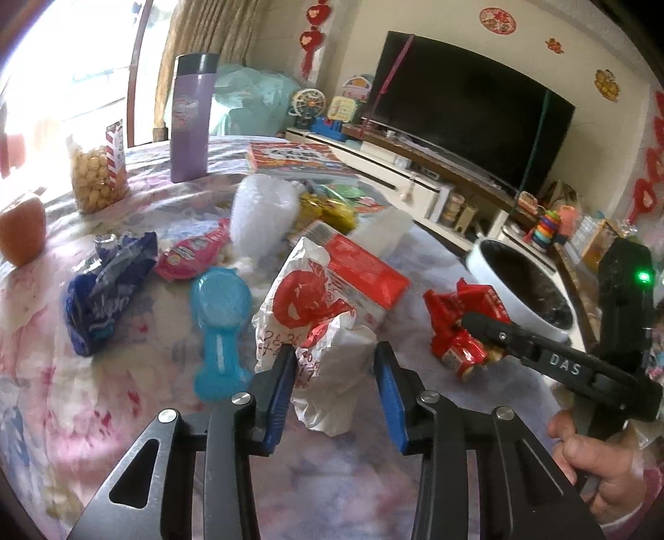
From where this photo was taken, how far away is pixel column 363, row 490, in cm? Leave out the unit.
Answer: 10.9
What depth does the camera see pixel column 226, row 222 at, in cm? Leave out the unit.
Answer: 23.9
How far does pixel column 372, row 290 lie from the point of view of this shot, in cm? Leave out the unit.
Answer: 16.4
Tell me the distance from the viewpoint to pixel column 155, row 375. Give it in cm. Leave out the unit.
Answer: 12.5
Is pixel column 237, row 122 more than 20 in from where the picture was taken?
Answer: Yep.
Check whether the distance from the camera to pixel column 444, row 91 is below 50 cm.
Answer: Nope.
